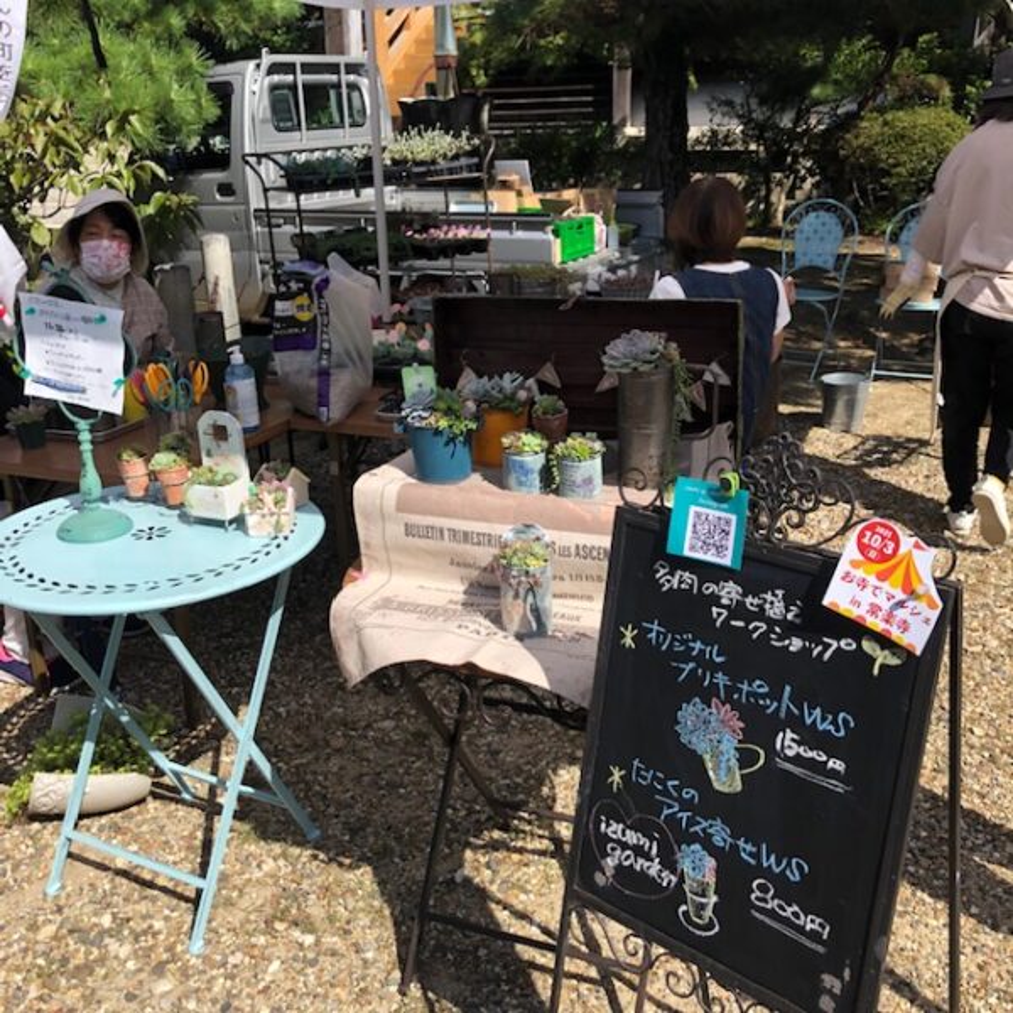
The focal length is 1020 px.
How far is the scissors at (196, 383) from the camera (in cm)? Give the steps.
Edge pixels: (193, 360), (200, 404)
Real span across the line of sight ≈ 12.5 cm
Apparent span = √((200 - 193)² + (404 - 360)²) = 45 px
Depth = focal length · real span / apparent span = 1020 · 12.5 / 45 = 283.3 cm
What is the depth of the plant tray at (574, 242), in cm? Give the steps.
Edge pixels: (573, 215), (573, 262)
Real span across the line of sight ≈ 25.0 cm
Apparent span = 262 - 215 = 47 px
Depth = focal length · real span / apparent span = 1020 · 25.0 / 47 = 542.6 cm
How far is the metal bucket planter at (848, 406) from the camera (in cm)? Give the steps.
Edge pixels: (845, 371), (846, 433)
Real span across the line of sight ≈ 33.1 cm
Apparent span = √((846 - 845)² + (433 - 371)²) = 62 px
Depth = focal length · real span / apparent span = 1020 · 33.1 / 62 = 544.5 cm
